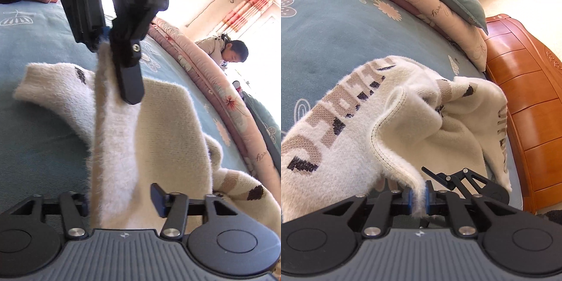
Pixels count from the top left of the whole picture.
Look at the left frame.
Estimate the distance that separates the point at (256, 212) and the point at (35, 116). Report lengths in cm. Best guess: 41.1 centimeters.
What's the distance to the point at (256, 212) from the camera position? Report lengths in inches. It's 9.4 inches away.
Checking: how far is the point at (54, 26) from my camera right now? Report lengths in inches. Approximately 12.5 inches.
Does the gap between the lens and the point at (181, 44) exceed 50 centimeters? Yes.
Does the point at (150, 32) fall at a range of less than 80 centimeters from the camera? No.
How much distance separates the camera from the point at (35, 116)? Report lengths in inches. Maybe 6.4 inches.
